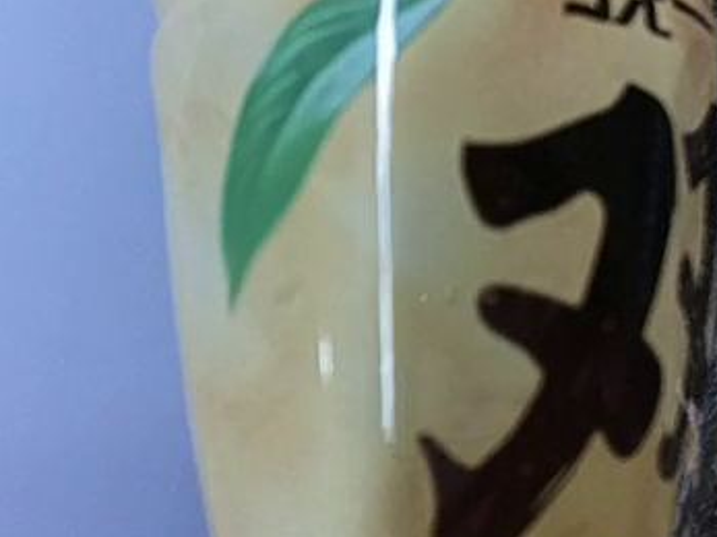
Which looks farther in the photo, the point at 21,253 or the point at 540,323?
the point at 21,253

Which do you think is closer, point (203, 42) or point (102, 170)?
point (203, 42)

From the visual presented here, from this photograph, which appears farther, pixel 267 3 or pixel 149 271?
pixel 149 271

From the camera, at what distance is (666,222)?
58 mm

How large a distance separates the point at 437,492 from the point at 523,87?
0.034 m

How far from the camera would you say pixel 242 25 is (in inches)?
2.30

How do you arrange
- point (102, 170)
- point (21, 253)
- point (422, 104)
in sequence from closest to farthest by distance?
1. point (422, 104)
2. point (21, 253)
3. point (102, 170)

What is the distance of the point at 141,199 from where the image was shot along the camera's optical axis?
62.9cm

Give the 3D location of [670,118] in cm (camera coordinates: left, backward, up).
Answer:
(-2.7, -5.7, 1.3)

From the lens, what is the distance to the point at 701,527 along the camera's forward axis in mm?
256

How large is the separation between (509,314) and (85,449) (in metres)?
0.621

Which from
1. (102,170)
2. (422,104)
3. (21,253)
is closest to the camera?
(422,104)

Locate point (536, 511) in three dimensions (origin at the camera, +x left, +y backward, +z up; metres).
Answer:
(-0.015, -0.057, -0.021)

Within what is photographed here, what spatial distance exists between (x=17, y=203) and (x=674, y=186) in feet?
2.001

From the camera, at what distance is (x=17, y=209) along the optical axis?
571mm

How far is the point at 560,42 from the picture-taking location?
5.4 centimetres

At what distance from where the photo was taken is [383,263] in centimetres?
5.6

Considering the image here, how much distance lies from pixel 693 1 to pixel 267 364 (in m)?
0.051

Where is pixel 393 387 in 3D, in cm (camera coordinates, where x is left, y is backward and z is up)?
(-0.3, -5.6, -0.9)

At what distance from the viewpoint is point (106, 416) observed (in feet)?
1.996

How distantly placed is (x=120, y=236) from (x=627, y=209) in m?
0.612

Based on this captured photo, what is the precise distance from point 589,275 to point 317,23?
31 mm

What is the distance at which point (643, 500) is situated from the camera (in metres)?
0.060
